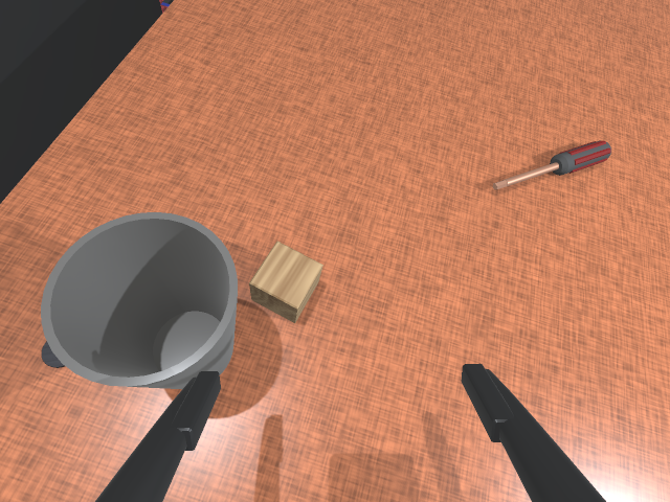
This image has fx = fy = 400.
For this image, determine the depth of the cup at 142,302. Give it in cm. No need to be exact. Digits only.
20
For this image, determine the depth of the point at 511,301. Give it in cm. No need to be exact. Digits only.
27
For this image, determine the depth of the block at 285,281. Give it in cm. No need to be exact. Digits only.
23
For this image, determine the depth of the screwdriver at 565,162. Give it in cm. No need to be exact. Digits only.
32
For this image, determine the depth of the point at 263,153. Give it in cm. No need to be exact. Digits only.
30
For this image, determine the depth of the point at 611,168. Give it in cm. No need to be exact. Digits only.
34
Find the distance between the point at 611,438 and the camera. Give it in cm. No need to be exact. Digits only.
24
